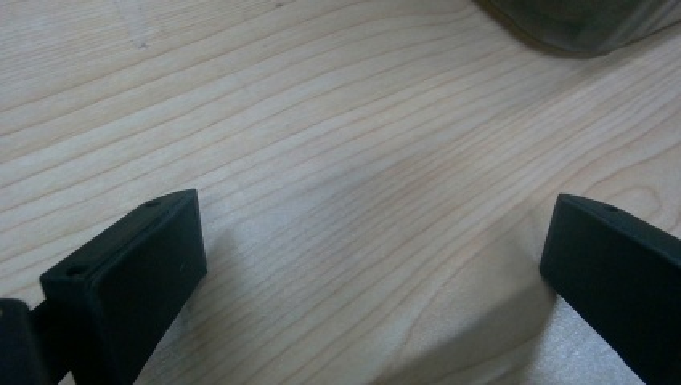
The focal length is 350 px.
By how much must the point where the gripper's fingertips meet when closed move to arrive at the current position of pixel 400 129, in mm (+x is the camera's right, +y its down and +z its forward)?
(11, -29, 4)

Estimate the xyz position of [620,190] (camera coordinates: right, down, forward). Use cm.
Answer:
(8.9, -0.1, 10.9)

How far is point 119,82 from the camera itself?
125 millimetres

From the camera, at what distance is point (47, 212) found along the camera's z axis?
4.10 inches

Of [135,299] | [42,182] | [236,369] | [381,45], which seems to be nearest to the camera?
[135,299]

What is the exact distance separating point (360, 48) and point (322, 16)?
0.075 feet

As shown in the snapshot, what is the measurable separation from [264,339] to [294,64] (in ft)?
0.307

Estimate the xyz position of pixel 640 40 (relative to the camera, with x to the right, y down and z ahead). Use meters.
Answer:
(0.117, -0.060, 0.135)

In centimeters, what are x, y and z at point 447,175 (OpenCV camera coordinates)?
(3.4, -0.5, 11.0)

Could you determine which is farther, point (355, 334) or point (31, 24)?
point (31, 24)

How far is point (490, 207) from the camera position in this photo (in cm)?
10.6

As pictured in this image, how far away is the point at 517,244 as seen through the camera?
10.2 centimetres

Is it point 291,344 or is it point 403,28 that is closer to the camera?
point 291,344

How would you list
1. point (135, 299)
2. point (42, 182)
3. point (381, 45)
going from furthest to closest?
point (381, 45) > point (42, 182) > point (135, 299)

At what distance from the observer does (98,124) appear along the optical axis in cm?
11.7

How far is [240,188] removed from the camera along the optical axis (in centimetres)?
10.8

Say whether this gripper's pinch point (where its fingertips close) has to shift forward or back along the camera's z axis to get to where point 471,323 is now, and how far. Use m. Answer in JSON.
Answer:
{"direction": "back", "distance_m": 0.021}

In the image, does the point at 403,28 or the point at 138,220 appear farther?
the point at 403,28

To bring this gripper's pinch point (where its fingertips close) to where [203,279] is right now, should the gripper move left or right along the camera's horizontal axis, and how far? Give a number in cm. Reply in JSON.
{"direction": "left", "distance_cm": 4.8}

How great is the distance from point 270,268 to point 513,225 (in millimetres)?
72

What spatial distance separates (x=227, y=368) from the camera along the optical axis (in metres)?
0.088

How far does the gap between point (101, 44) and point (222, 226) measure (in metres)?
0.093

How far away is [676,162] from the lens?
0.114 meters

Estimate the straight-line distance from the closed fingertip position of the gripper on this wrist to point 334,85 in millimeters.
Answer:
48

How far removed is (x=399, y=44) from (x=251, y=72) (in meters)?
0.057

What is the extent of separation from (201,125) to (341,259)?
0.214 ft

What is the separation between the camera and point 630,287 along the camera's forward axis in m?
0.064
